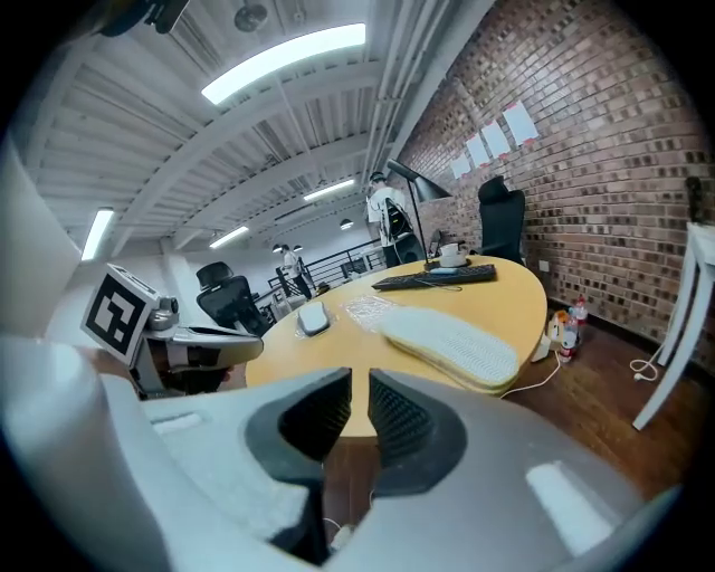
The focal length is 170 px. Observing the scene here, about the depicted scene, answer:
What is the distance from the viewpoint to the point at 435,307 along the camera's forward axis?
398 millimetres

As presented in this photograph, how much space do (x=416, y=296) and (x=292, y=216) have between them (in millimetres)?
5196

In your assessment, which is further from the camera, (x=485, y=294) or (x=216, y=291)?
(x=216, y=291)

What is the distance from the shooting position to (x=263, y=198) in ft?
12.00

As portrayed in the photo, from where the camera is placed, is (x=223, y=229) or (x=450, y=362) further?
(x=223, y=229)

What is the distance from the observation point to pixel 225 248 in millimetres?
4316

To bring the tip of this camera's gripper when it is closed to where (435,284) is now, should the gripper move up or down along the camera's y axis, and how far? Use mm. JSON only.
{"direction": "up", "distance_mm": 55}

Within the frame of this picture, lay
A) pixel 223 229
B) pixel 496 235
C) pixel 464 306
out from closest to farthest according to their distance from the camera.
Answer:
pixel 464 306 < pixel 496 235 < pixel 223 229

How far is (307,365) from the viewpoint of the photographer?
13.40 inches

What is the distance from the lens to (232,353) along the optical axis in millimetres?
152

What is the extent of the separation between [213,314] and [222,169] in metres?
2.55

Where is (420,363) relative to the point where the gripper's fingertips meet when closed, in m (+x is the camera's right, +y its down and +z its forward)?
(0.105, 0.072, 0.139)

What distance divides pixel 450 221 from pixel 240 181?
12.795 feet

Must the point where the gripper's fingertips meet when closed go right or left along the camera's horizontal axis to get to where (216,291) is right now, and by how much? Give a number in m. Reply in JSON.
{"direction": "left", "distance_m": 1.247}

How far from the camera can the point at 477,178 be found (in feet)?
4.50

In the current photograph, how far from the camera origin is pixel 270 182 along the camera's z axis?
108.65 inches

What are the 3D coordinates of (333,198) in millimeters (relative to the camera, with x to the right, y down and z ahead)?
(-765, -2611, 4720)

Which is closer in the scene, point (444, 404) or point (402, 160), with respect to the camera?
point (444, 404)

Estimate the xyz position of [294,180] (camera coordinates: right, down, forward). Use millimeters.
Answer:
(-1523, -2470, 3467)

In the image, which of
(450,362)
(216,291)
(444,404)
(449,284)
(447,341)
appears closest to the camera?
(444,404)

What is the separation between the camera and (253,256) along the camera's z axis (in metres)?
4.86

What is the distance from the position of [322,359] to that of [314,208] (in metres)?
5.18

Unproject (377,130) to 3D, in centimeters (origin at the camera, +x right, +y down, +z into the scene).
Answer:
(29.2, -249.8, 214.3)

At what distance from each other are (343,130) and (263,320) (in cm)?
329.7

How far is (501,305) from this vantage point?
292 millimetres

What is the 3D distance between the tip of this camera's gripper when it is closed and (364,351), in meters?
0.24

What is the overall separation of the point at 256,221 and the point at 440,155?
4912 mm
